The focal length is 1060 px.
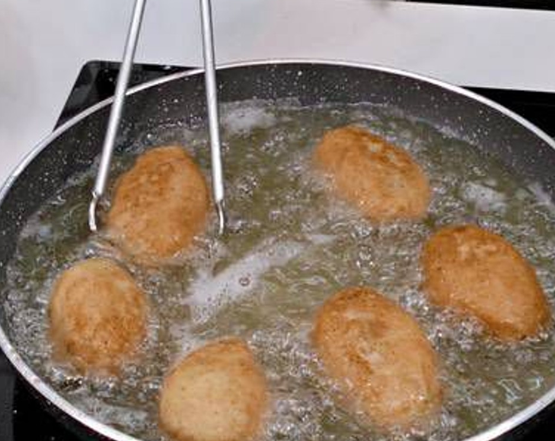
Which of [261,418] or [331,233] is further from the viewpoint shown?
[331,233]

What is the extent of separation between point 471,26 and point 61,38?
0.43 metres

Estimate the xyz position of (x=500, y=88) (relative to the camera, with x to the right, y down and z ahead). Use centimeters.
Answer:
(22, -13, 104)

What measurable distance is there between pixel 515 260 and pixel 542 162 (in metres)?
0.13

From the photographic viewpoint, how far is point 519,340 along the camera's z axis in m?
0.73

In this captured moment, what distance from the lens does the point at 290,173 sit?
881mm

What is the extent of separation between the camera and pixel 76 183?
2.81 ft

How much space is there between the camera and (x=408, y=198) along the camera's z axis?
0.82 meters

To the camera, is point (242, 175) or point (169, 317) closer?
point (169, 317)

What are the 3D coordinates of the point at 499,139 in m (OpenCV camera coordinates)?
(0.18, -0.07, 0.87)

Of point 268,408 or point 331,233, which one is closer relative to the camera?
point 268,408

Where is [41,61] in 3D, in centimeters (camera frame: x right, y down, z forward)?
(-24, -16, 109)

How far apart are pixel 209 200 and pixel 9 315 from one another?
182 mm

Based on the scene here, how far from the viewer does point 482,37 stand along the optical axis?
1103 millimetres

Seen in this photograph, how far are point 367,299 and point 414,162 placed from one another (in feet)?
0.62

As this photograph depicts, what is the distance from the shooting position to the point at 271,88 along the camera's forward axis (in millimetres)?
924

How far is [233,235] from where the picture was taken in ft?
2.70

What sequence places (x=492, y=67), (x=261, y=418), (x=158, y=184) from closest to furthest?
(x=261, y=418), (x=158, y=184), (x=492, y=67)

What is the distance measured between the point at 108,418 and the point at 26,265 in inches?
6.7

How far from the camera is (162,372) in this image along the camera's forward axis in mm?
701

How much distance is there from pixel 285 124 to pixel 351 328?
0.28 metres

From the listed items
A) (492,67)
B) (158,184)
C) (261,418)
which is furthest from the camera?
(492,67)

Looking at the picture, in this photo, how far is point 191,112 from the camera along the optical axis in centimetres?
92
